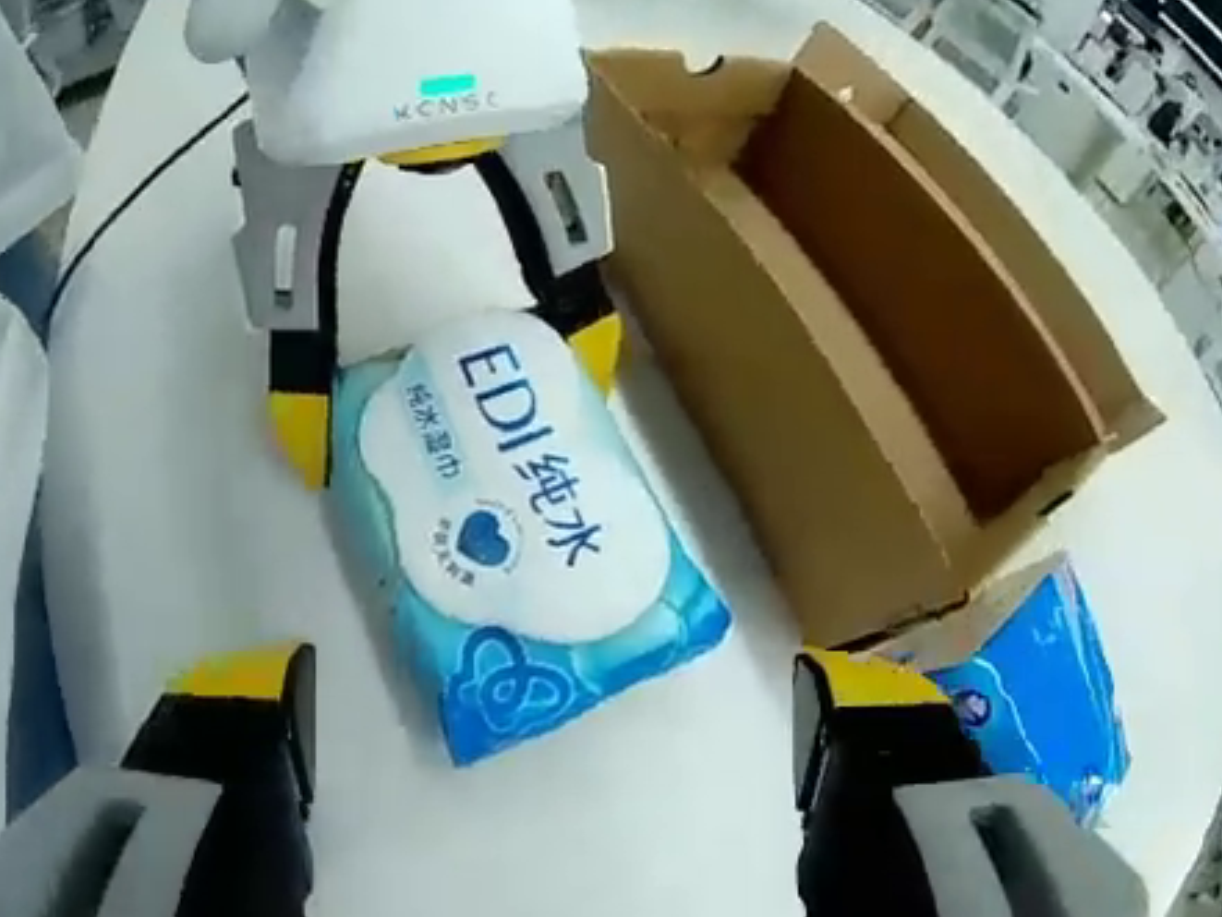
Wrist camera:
Question: Which has more distance from the camera: the pack or the box?
Answer: the box

Question: Give me the width of the pack, please.
Answer: 8 cm

